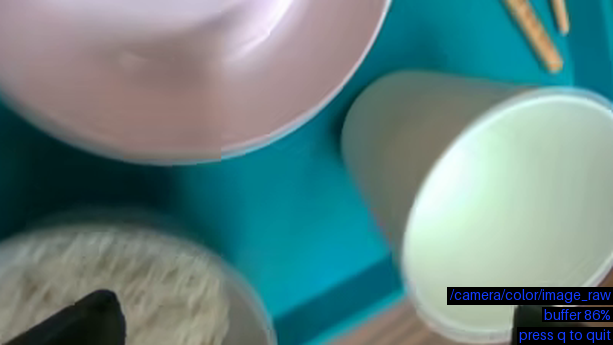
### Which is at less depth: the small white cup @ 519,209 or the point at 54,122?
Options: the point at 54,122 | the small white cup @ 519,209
the point at 54,122

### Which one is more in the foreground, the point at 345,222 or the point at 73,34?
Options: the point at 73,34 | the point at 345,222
the point at 73,34

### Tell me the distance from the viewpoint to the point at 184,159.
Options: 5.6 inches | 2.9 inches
5.6 inches

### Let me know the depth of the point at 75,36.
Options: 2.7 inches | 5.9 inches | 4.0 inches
5.9 inches

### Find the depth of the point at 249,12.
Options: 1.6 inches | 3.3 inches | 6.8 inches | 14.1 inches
6.8 inches

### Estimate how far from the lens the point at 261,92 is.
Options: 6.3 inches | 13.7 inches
6.3 inches

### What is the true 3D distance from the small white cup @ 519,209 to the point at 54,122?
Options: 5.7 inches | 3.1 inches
5.7 inches

